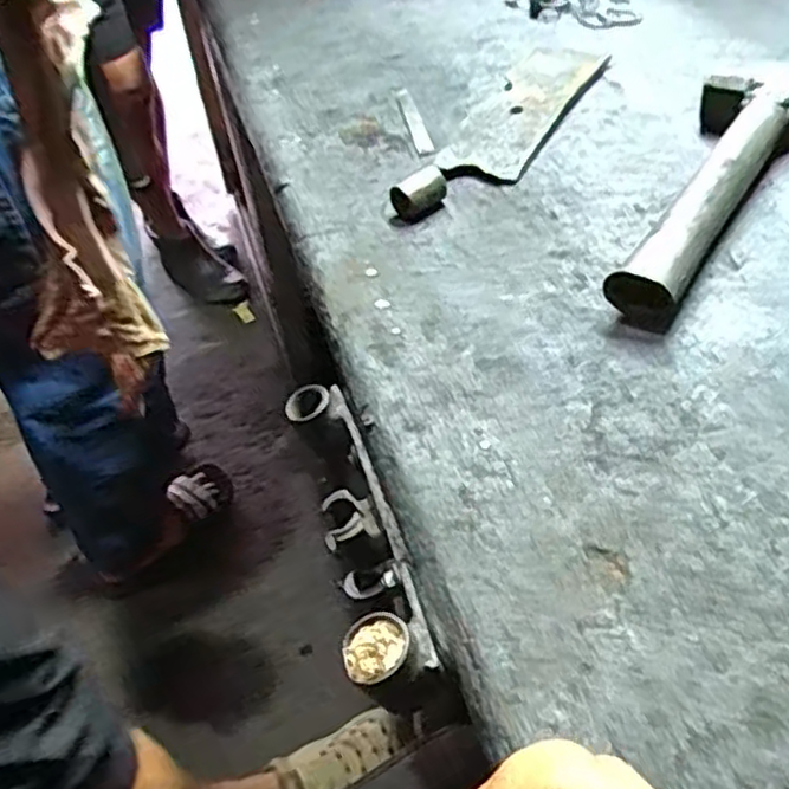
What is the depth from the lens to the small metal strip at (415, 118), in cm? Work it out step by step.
Opposite edges: (400, 90), (428, 156)
Actual size parallel to the image plane ≈ 5.8 cm
Apparent size = √((428 - 400)² + (156 - 90)²) = 72 px
Focal length ≈ 790 px
Distance = focal length × actual size / apparent size = 790 × 5.8 / 72 = 63.6 cm
